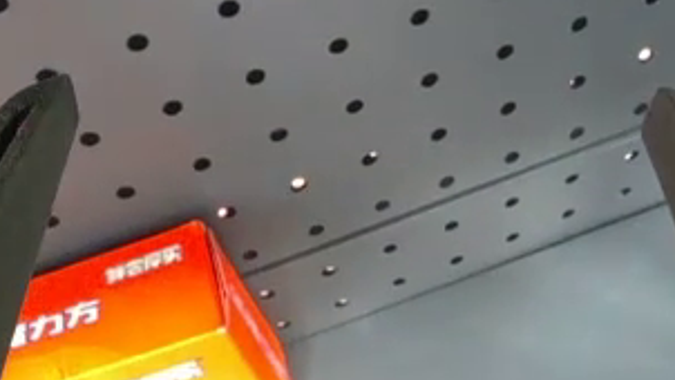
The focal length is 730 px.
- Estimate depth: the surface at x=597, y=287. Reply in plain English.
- Roughly 30 centimetres.
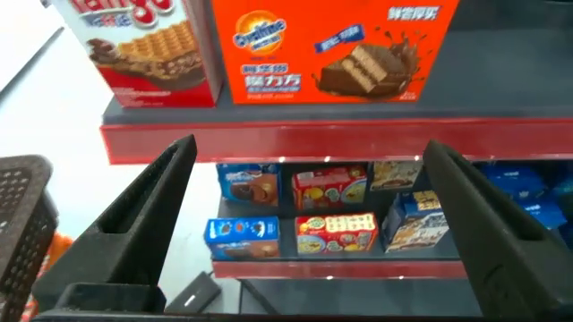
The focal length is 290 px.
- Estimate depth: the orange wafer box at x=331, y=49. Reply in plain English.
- Roughly 22 centimetres.
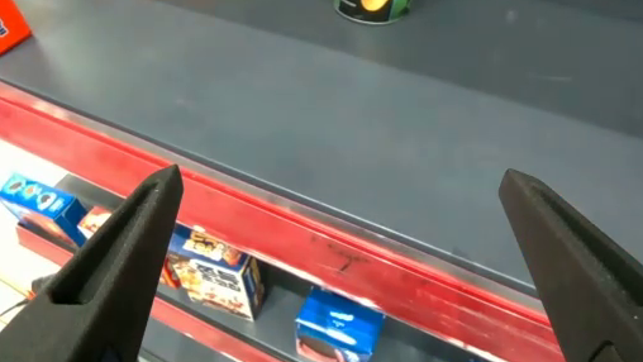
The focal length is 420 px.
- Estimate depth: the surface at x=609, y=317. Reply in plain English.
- Roughly 8 centimetres.
